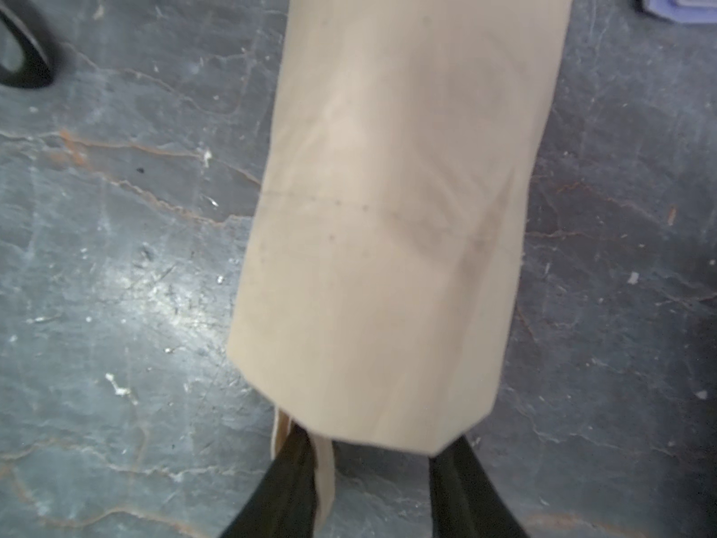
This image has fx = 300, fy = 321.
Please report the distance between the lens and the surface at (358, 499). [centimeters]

10.5 cm

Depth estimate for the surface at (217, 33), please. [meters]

0.089 m

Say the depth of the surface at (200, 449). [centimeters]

10.0 cm

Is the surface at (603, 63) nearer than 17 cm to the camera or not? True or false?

true

